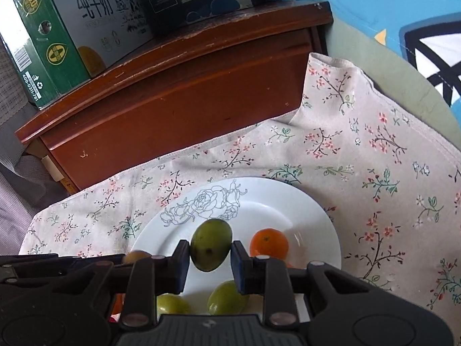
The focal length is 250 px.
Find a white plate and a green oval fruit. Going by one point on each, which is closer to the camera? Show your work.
White plate: at (254, 204), depth ≈ 26.1 cm
Green oval fruit: at (212, 236), depth ≈ 14.1 cm
Depths: 14.1 < 26.1
Answer: green oval fruit
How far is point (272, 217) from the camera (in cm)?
24.3
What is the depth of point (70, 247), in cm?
32.8
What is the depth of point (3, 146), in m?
0.450
